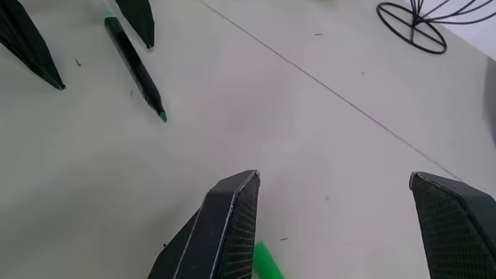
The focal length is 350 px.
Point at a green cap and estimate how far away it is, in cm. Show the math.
Pixel: (271, 273)
Opposite edges: (258, 276), (278, 265)
Size in pixels = sqrt((278 - 258)^2 + (276 - 265)^2) = 23 px
Actual size ≈ 1.2 cm
Depth = focal length * actual size / size in pixels = 350 * 1.2 / 23 = 18.3 cm
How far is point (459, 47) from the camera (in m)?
0.581
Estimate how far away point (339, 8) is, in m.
0.472
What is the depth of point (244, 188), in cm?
8.2
